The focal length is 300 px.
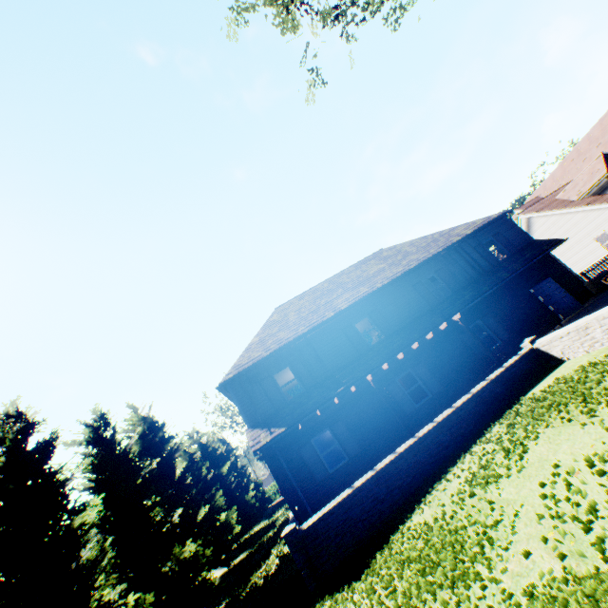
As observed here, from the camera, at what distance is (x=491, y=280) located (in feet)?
54.6

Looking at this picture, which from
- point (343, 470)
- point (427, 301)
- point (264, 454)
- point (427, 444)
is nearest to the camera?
point (427, 444)

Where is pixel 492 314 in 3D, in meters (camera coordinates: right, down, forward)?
(10.37, 0.60, 16.72)

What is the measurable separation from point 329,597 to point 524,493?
17.1ft

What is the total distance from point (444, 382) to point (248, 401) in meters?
9.59

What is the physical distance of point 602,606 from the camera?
287cm

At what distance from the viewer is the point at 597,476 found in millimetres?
4410

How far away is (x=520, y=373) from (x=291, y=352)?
9.54 m

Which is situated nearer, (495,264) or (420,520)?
(420,520)

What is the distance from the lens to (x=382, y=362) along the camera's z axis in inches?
556

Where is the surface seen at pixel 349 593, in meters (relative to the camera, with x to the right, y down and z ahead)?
(1.01, 6.48, 6.80)

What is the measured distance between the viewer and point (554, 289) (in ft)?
55.8

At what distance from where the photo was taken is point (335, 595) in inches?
279

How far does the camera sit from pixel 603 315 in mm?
8164

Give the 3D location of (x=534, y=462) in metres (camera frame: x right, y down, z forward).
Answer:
(4.43, 3.04, 5.84)

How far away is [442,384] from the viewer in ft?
49.1

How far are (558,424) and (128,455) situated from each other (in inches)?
675

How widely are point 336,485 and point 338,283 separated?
40.4ft

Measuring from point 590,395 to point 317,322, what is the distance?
442 inches

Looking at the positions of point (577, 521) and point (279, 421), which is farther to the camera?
point (279, 421)

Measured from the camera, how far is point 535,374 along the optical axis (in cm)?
1014

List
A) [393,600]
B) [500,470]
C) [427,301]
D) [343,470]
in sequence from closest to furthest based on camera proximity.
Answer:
[393,600], [500,470], [343,470], [427,301]

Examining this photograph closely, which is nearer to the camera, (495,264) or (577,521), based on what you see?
(577,521)
